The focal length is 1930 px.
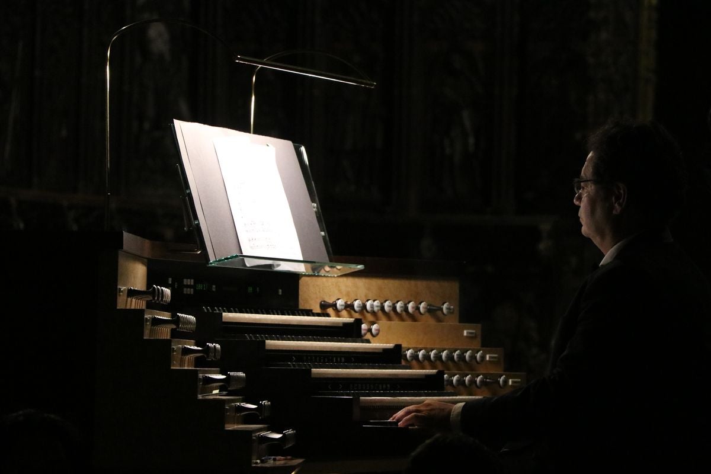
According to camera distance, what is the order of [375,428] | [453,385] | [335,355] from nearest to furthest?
[375,428], [335,355], [453,385]

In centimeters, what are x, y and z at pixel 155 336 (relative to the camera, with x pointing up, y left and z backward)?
(-35, 70, -672)

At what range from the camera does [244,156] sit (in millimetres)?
8273

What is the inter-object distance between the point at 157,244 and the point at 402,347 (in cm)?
195

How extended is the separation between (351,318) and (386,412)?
206cm

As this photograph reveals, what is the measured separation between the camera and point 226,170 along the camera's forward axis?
26.1ft

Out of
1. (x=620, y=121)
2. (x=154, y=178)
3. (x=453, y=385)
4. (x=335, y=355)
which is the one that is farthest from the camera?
(x=154, y=178)

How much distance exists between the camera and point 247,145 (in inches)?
330

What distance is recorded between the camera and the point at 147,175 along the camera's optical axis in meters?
12.2

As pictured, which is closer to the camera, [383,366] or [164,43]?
[383,366]

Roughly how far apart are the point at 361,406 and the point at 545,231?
6.17 metres

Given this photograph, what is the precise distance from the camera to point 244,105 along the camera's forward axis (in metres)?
12.9

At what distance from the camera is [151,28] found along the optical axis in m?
12.4

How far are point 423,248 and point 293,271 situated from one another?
5.09 m

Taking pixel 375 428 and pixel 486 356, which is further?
pixel 486 356

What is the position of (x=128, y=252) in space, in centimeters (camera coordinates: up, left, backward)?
(-5, 80, -678)

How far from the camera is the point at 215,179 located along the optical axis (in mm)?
7777

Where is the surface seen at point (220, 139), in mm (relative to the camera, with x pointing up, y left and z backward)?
(411, 568, -8125)

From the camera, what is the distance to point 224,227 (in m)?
7.56

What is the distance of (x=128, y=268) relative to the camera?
6824mm

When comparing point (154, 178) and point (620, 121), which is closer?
point (620, 121)

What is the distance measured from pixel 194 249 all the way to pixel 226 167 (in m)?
0.54

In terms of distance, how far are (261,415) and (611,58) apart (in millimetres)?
6633
